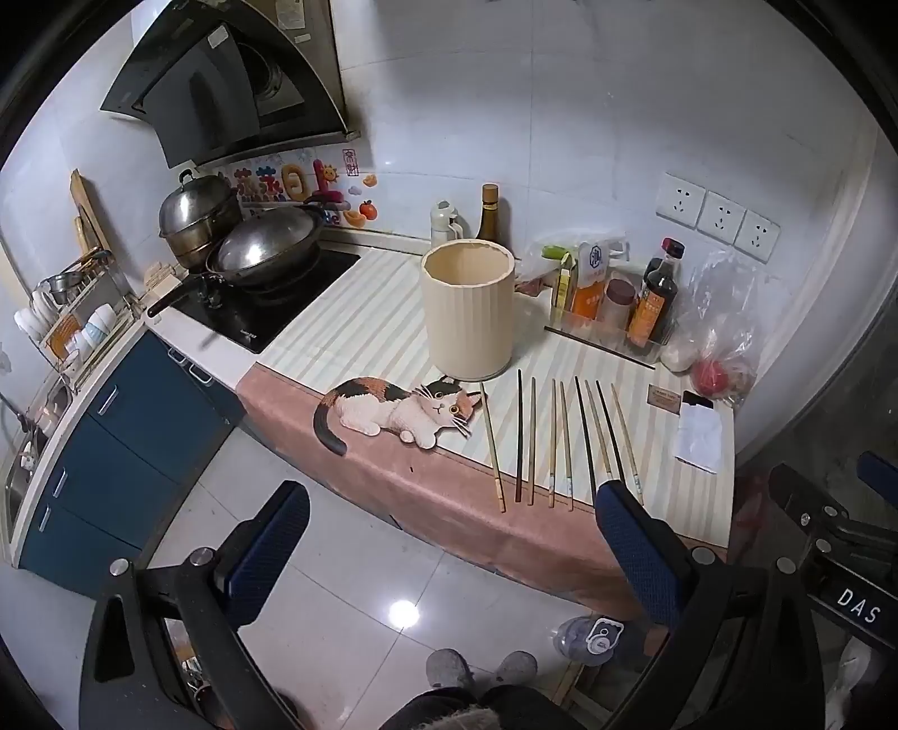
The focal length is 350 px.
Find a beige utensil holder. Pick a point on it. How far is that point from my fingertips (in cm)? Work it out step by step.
Where the fingertips would meet: at (452, 470), depth: about 13.1 cm
Beige utensil holder: at (469, 274), depth: about 55.5 cm
Ahead = object depth - fingertip depth = 55.5 - 13.1 = 42.4 cm
Right of the fingertips: about 2.8 cm
Down from the fingertips: about -21.1 cm
Straight-line distance = sqrt(ahead^2 + right^2 + down^2) = sqrt(42.4^2 + 2.8^2 + (-21.1)^2) = 47.4 cm
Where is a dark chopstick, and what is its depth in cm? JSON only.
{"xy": [575, 378], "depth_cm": 56.5}
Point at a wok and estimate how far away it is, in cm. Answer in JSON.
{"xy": [273, 247], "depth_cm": 66.8}
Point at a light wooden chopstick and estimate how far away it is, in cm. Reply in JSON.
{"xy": [491, 437], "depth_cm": 50.5}
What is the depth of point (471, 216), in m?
0.702
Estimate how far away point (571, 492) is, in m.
0.447
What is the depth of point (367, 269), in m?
0.805
